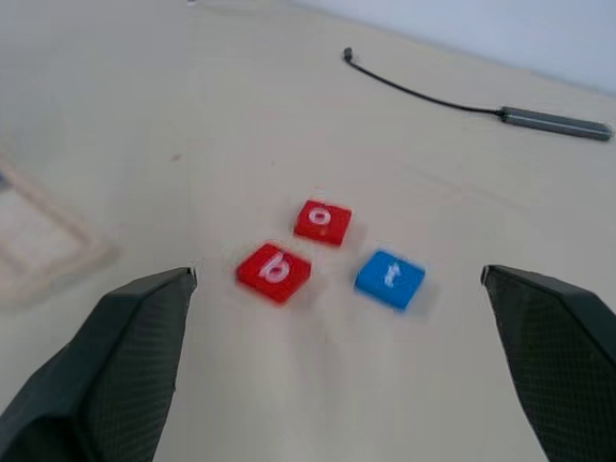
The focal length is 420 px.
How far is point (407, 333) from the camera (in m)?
0.23
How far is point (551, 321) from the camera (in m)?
0.08
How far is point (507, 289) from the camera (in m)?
0.09
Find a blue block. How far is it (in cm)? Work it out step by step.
Location: (387, 278)
Endpoints: (364, 266), (415, 291)
Size in the image = √((415 - 364)² + (291 - 266)²) = 57 px
Physical size ≈ 3.3 cm
Distance from the camera = focal length × physical size / size in the image = 420 × 3.3 / 57 = 24.3 cm
